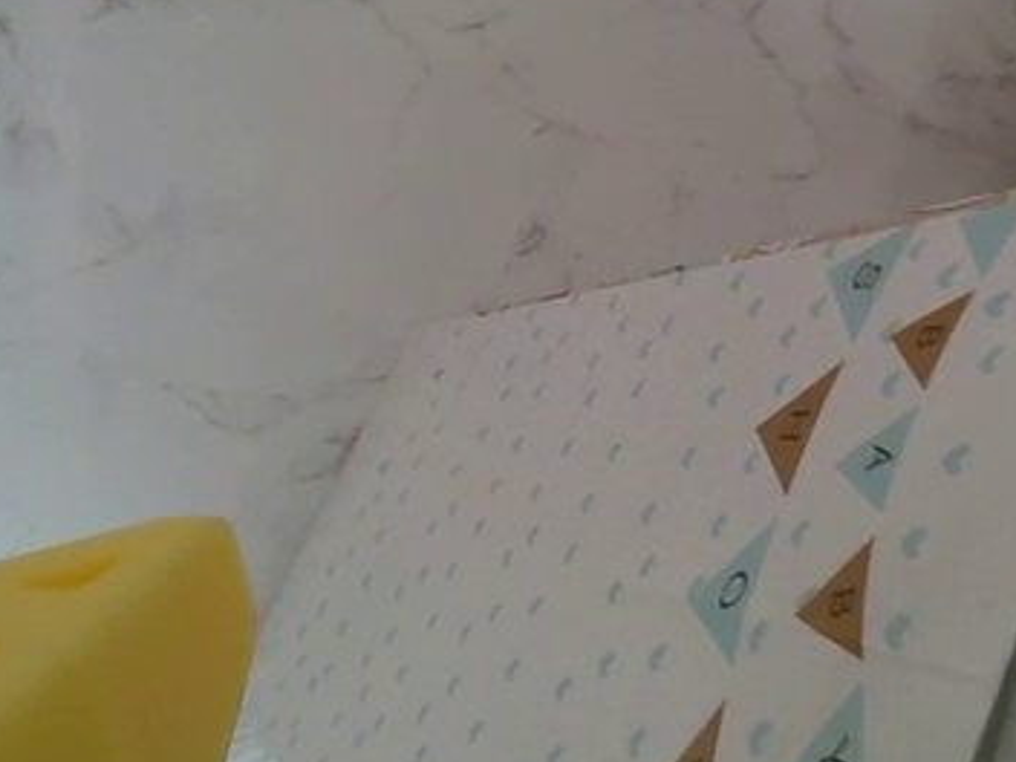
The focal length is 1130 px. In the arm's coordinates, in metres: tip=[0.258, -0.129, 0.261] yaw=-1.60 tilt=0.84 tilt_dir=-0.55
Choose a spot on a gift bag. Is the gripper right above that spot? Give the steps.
Gift bag: at (665, 578)
Spot straight below the gripper: (251, 488)
Error right in the image ≈ 0.028 m
Error up in the image ≈ -0.005 m
Image right, in the arm's axes = (cos(yaw), sin(yaw)) = (cos(-1.60), sin(-1.60)) = (-0.029, -1.000)
Image up, in the arm's axes = (-sin(yaw), cos(yaw)) = (1.000, -0.029)
Move = error right × image right + error up × image up = 0.028 × (-0.029, -1.000) + (-0.005) × (1.000, -0.029) = (-0.006, -0.028) m
Goal = tip + move = (0.258, -0.129) + (-0.006, -0.028) = (0.252, -0.157) m
Length of the move = √((-0.006)² + (-0.028)²) = 0.029 m
Lined up (within 0.02 m)? 0.029 ≥ 0.02, so no
